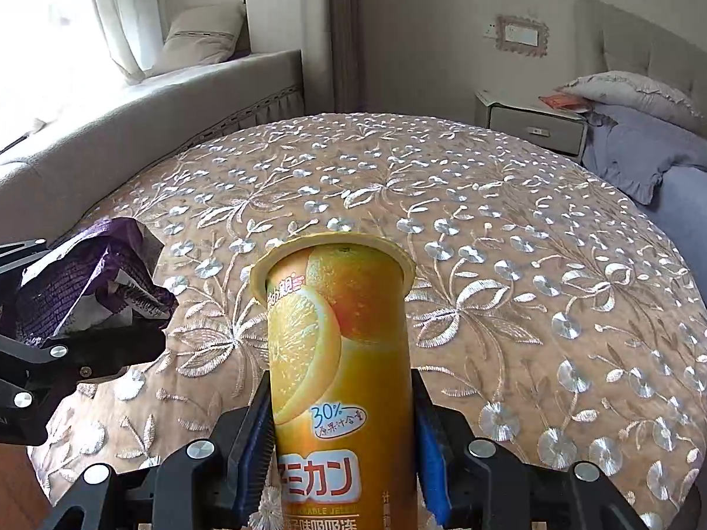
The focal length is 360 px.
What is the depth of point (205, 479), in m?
0.070
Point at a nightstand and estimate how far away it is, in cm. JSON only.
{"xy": [555, 130], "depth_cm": 123.0}
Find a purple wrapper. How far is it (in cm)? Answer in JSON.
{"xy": [94, 281], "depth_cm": 12.3}
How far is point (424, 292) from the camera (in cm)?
25.3
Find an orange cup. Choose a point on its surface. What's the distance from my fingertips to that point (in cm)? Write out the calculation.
Where the fingertips would meet: pixel (344, 394), depth ≈ 12.9 cm
Orange cup: pixel (334, 292), depth ≈ 9.7 cm
Ahead = object depth - fingertip depth = 9.7 - 12.9 = -3.2 cm
Right of the fingertips ≈ -0.3 cm
Down from the fingertips ≈ -3.7 cm
Straight-line distance = √(ahead² + right² + down²) = √((-3.2)² + (-0.3)² + (-3.7)²) = 4.9 cm
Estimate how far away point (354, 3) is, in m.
1.178
